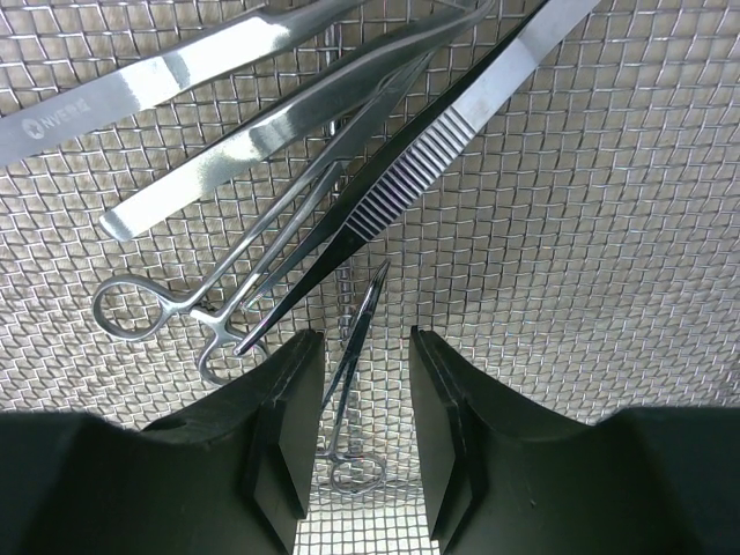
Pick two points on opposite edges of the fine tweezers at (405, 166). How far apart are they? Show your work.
Physical size ≈ 1.6 cm
Endpoints: (384, 145), (427, 188)
Size in the image = sqrt((427 - 384)^2 + (188 - 145)^2) = 61 px
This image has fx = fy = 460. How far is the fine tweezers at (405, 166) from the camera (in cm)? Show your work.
Distance from the camera = focal length * physical size / size in the image = 460 * 1.6 / 61 = 12.1 cm
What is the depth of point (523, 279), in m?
0.141
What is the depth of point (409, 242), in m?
0.132
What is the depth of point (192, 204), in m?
0.121
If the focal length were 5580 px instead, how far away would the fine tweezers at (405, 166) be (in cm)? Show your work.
Distance from the camera = focal length * physical size / size in the image = 5580 * 1.6 / 61 = 146.4 cm
